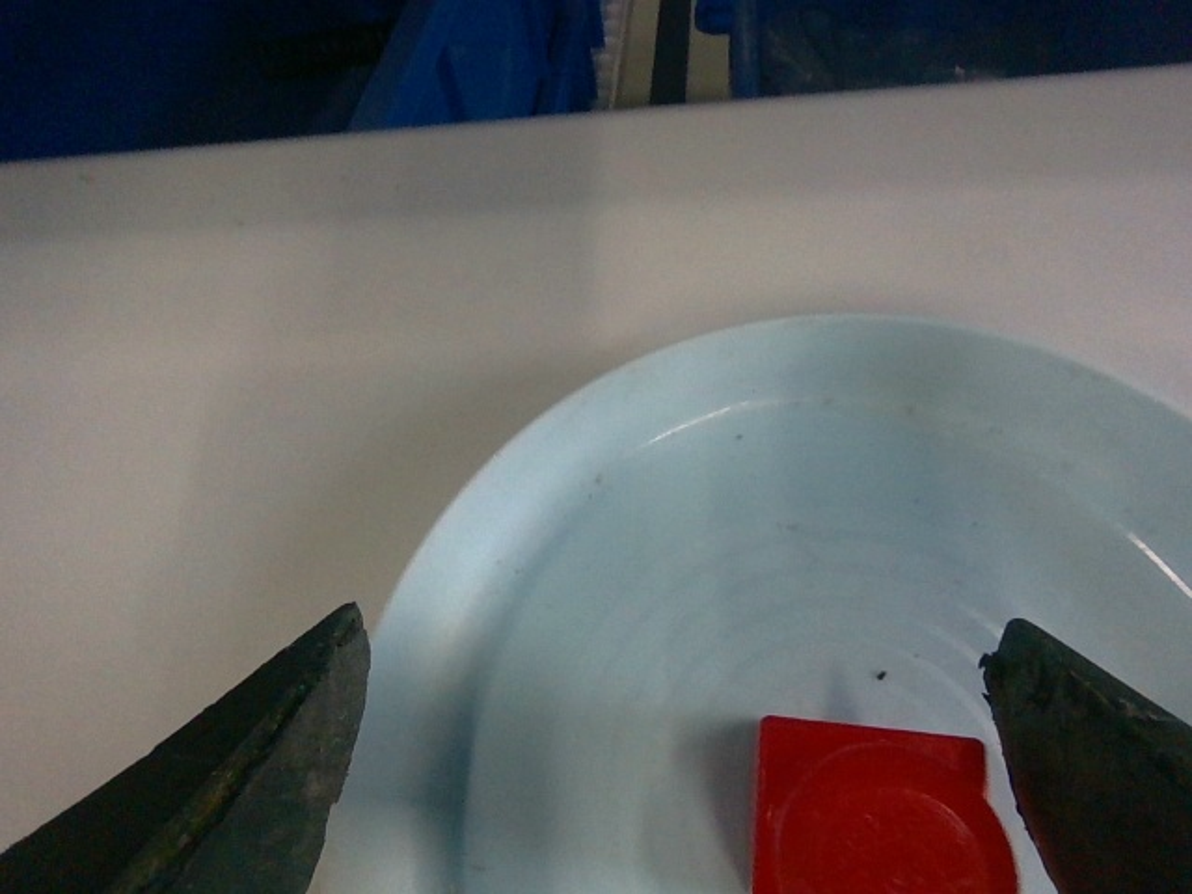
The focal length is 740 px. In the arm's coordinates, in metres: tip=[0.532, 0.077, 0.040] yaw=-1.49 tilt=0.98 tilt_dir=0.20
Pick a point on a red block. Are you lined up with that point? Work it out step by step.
Red block: pixel (866, 809)
Going straight down, the gripper lands at: (686, 685)
Error right in the picture ≈ 0.024 m
Error up in the picture ≈ -0.022 m
Picture right, in the arm's axes = (cos(yaw), sin(yaw)) = (cos(-1.49), sin(-1.49)) = (0.081, -0.997)
Picture up, in the arm's axes = (-sin(yaw), cos(yaw)) = (0.997, 0.081)
Move = error right · picture right + error up · picture up = 0.024 · (0.081, -0.997) + (-0.022) · (0.997, 0.081) = (-0.020, -0.026) m
New position = tip + move = (0.532, 0.077) + (-0.020, -0.026) = (0.512, 0.051) m
Distance to move = √((-0.020)² + (-0.026)²) = 0.033 m
Lined up (within 0.02 m)? 0.033 ≥ 0.02, so no
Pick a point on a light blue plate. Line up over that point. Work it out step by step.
Light blue plate: pixel (788, 516)
Going straight down, the gripper lands at: (686, 685)
Error right in the picture ≈ 0.022 m
Error up in the picture ≈ 0.032 m
Picture right, in the arm's axes = (cos(yaw), sin(yaw)) = (cos(-1.49), sin(-1.49)) = (0.081, -0.997)
Picture up, in the arm's axes = (-sin(yaw), cos(yaw)) = (0.997, 0.081)
Move = error right · picture right + error up · picture up = 0.022 · (0.081, -0.997) + 0.032 · (0.997, 0.081) = (0.034, -0.019) m
New position = tip + move = (0.532, 0.077) + (0.034, -0.019) = (0.566, 0.058) m
Distance to move = √(0.034² + (-0.019)²) = 0.039 m
Lined up before the move (within 0.02 m)? 0.039 ≥ 0.02, so no
